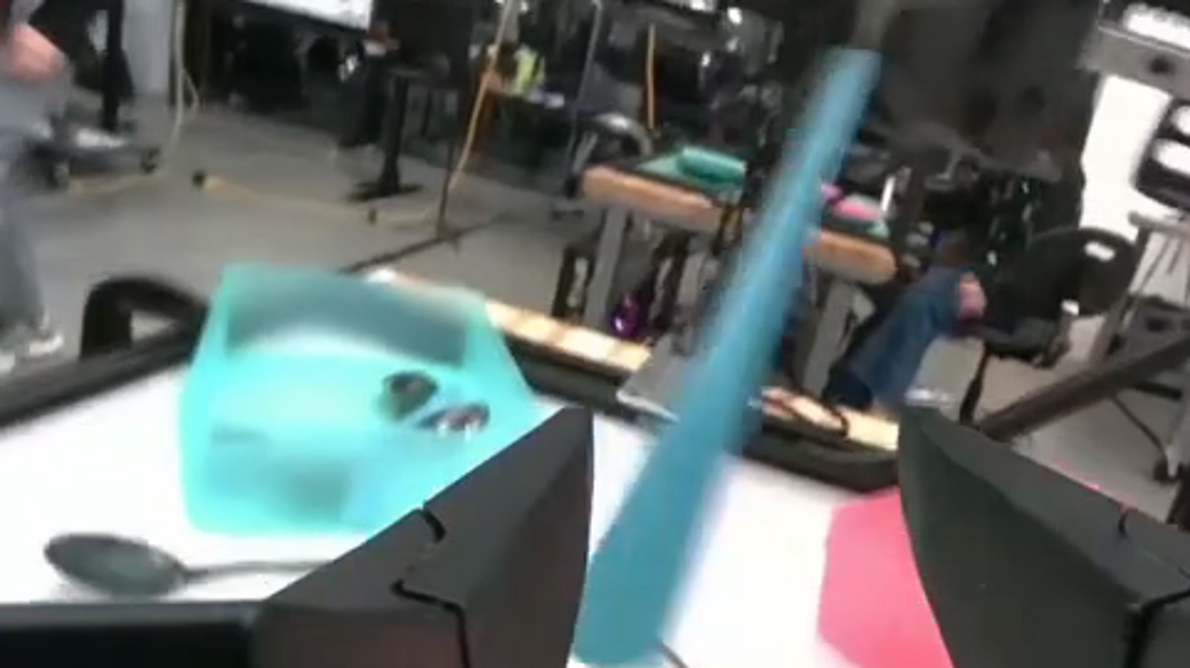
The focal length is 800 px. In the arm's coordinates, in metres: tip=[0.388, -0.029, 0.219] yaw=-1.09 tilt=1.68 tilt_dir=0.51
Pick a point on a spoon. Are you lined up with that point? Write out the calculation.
Spoon: pixel (122, 567)
Where the gripper would land if it went straight down: below the picture
Error right in the picture ~ -0.204 m
Error up in the picture ~ 0.206 m
Picture right, in the arm's axes = (cos(yaw), sin(yaw)) = (cos(-1.09), sin(-1.09)) = (0.462, -0.887)
Picture up, in the arm's axes = (-sin(yaw), cos(yaw)) = (0.887, 0.462)
Move = error right * picture right + error up * picture up = -0.204 * (0.462, -0.887) + 0.206 * (0.887, 0.462) = (0.088, 0.276) m
Goal = tip + move = (0.388, -0.029) + (0.088, 0.276) = (0.476, 0.247) m
Distance to move = sqrt(0.088**2 + 0.276**2) = 0.290 m
Lined up (within 0.02 m)? 0.290 >= 0.02, so no
